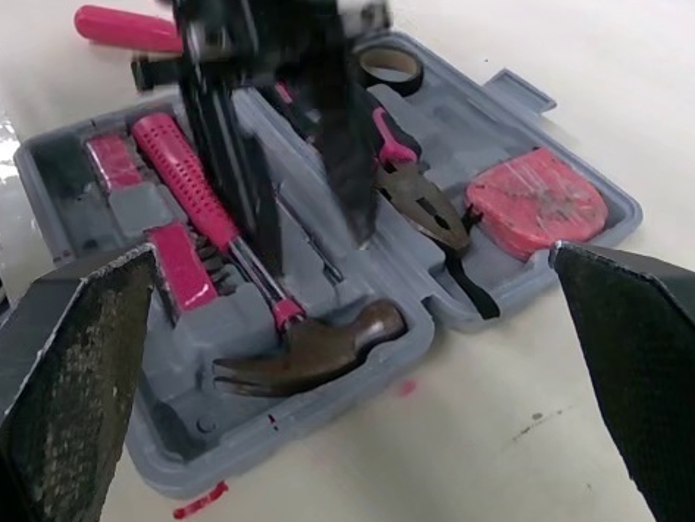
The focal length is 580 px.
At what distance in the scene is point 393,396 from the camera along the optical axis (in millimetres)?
230

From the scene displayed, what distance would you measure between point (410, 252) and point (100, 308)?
0.19 m

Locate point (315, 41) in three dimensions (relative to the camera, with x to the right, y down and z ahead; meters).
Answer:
(-0.011, -0.071, 0.182)

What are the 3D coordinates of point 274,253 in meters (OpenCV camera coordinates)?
(-0.031, -0.003, 0.238)

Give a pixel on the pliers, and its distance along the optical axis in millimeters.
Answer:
[418, 193], 276 millimeters

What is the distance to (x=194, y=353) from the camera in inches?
8.35

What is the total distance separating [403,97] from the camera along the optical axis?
34.3 cm

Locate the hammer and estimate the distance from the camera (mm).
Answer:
(307, 358), 213 mm

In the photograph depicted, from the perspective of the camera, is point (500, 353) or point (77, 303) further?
point (500, 353)

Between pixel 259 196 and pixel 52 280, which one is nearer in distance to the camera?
pixel 52 280

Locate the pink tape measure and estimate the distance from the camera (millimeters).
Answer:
(539, 202), 275 millimeters

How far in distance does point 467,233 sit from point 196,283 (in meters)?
0.13

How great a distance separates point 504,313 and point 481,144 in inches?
4.36

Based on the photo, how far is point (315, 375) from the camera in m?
0.21

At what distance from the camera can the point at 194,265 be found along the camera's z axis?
0.772 ft

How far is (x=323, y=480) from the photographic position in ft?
0.67

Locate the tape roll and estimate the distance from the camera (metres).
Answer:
(390,63), 0.359 metres

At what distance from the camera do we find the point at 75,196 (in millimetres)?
260

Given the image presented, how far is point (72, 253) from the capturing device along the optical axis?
0.23 metres

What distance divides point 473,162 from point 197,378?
0.571 feet

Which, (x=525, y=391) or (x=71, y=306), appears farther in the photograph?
(x=525, y=391)
